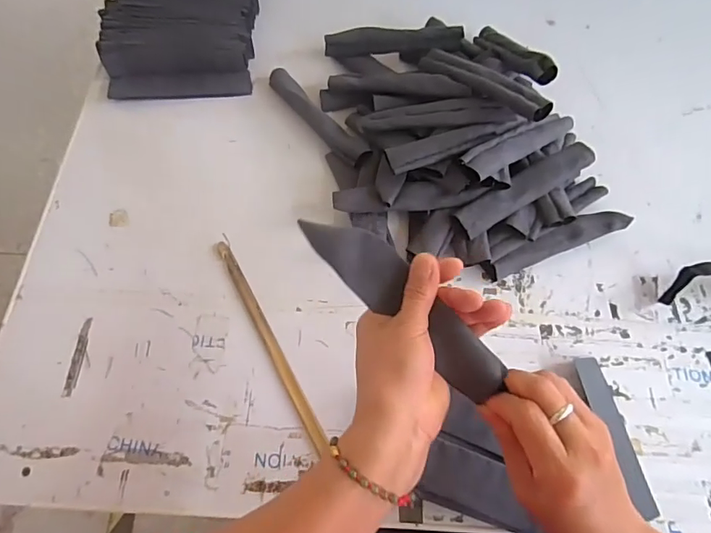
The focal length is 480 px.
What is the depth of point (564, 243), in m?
0.537
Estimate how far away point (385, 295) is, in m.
0.343
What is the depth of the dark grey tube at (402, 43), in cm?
65.0
